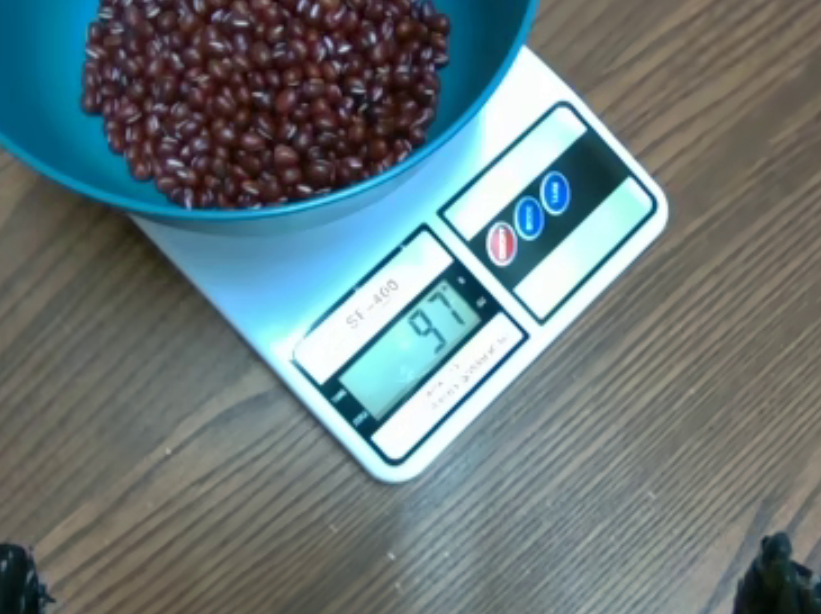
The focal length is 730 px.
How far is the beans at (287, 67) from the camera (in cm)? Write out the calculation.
Physical size ≈ 11.9 cm
Opposite edges: (84, 67), (444, 67)
Size in the image = 444 - 84 = 360 px
Depth = focal length × physical size / size in the image = 730 × 11.9 / 360 = 24.1 cm
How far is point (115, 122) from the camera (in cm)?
23.6
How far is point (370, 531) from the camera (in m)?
0.260
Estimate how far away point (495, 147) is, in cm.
26.8
